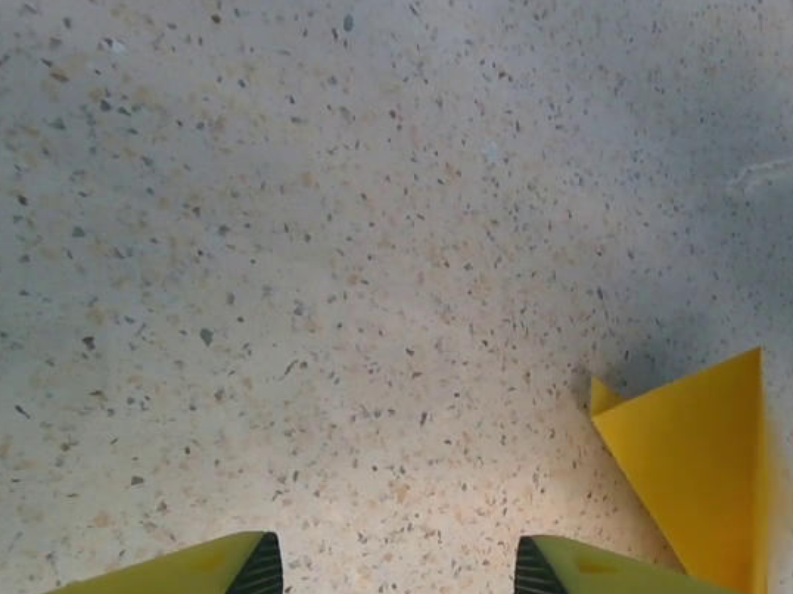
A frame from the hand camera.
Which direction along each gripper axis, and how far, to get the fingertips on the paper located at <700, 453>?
You'd move 11.5 centimetres right, 6.1 centimetres down and 11.0 centimetres forward.
